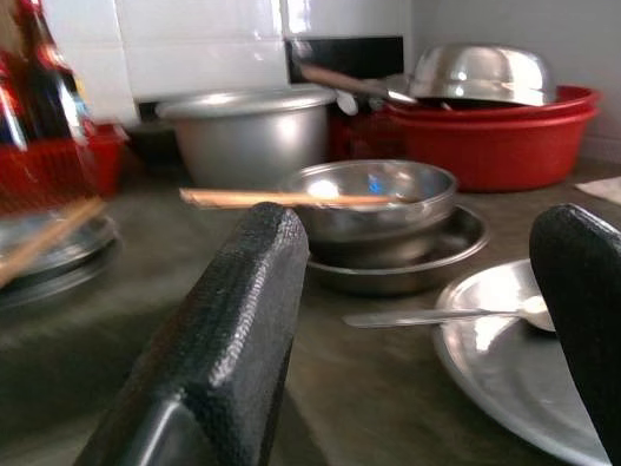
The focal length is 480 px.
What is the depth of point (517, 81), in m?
0.586
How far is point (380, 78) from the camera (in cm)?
104.6
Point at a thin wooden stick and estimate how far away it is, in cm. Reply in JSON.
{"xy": [79, 211], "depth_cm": 43.3}
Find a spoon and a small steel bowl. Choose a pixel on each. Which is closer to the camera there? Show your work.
Spoon: at (533, 309), depth ≈ 30.9 cm
Small steel bowl: at (456, 71), depth ≈ 60.5 cm
Depths: 30.9 < 60.5
Closer: spoon
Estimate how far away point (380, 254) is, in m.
0.356
